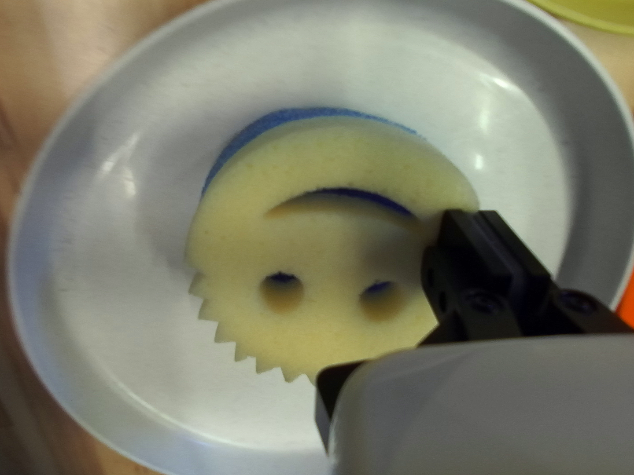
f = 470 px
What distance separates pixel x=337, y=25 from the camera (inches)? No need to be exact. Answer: 6 inches
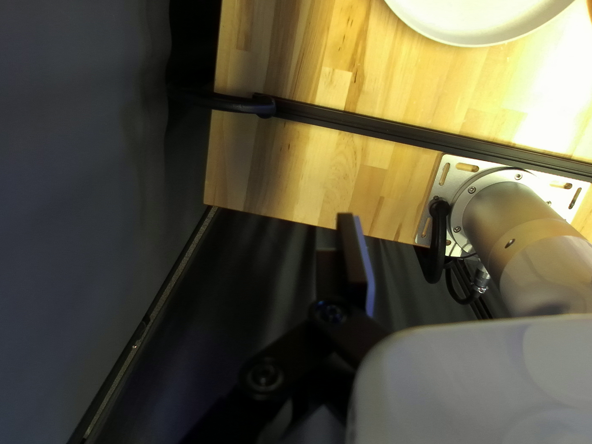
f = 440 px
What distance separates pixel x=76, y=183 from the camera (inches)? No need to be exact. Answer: 18 inches
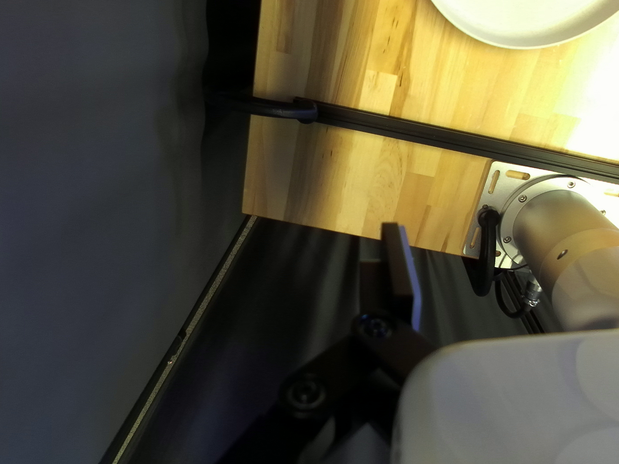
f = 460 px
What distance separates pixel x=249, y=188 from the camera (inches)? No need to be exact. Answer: 23 inches
